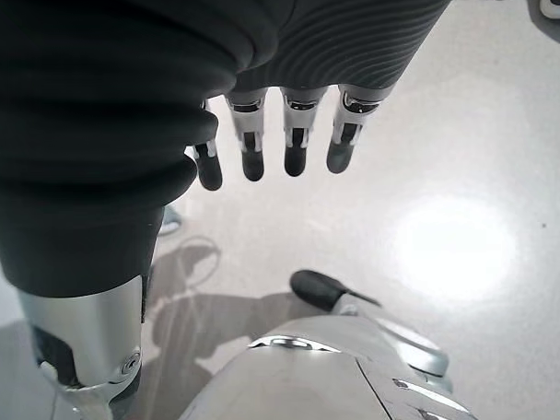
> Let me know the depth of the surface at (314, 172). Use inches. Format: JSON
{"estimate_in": 27.0}
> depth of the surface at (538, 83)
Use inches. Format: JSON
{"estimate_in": 24.7}
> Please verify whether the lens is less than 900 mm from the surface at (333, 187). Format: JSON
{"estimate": true}
